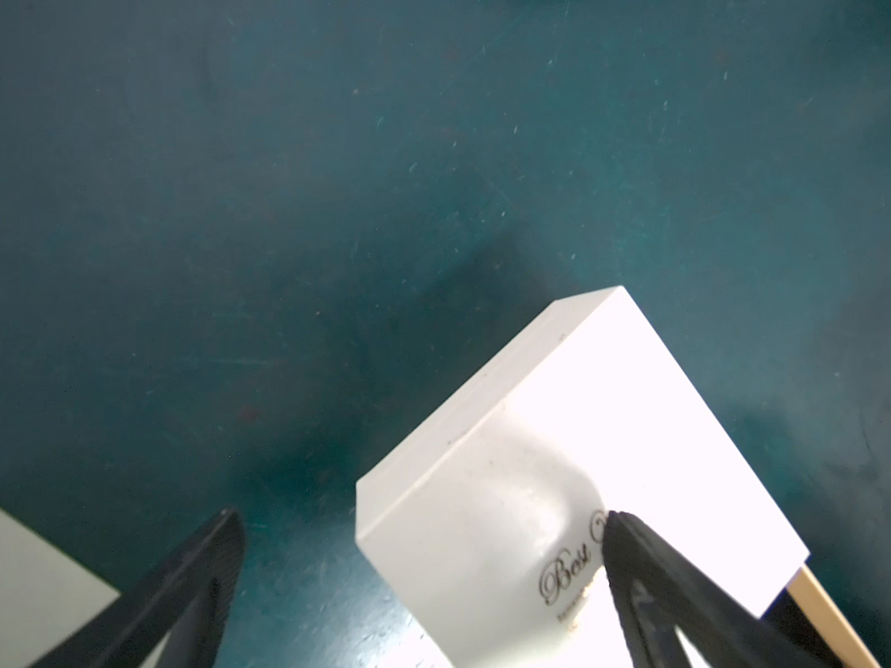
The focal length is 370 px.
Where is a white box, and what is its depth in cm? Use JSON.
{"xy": [580, 427], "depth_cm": 9.2}
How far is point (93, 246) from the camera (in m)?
0.110
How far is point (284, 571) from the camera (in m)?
0.113
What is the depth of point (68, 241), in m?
0.109
